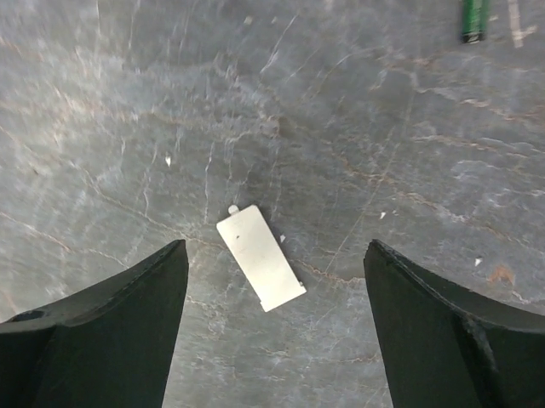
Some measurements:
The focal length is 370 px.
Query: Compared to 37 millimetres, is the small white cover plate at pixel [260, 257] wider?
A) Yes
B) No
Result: B)
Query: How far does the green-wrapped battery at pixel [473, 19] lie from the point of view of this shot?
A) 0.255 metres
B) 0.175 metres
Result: B)
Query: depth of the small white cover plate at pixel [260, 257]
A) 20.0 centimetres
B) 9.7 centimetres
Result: A)
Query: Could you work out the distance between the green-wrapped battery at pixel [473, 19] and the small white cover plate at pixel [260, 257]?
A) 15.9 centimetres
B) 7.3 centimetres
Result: A)
